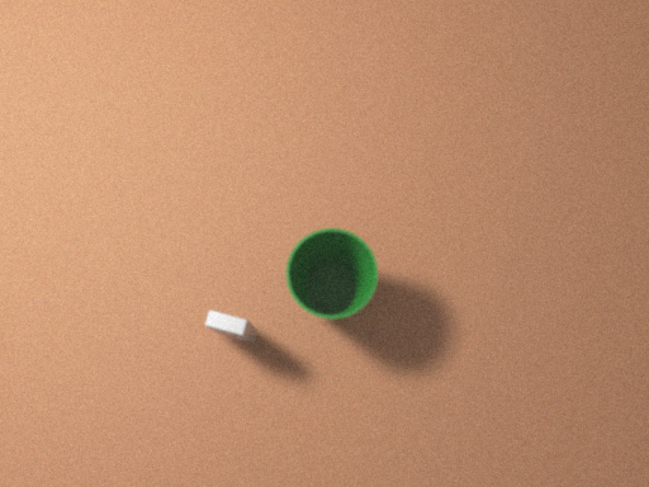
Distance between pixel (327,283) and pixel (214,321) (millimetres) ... 141
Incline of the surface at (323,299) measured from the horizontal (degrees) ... 0
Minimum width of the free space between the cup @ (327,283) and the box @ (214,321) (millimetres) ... 46
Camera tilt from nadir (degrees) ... 13
